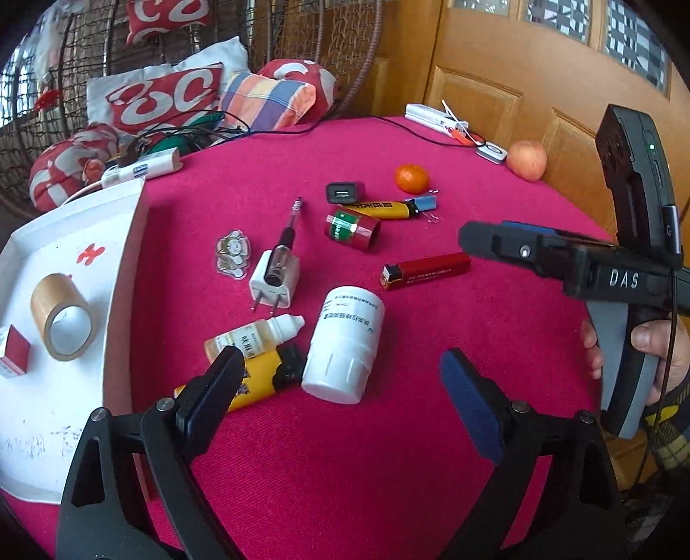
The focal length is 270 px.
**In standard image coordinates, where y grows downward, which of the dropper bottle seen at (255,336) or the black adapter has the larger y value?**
The dropper bottle.

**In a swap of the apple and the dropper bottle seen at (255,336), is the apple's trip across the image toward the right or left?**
Left.

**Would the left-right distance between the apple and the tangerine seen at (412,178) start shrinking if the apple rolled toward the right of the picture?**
No.

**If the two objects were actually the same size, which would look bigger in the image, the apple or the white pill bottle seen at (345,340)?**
The white pill bottle.

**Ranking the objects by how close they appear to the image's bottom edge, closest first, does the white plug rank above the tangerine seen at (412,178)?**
Yes.

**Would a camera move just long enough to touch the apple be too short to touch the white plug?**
No.

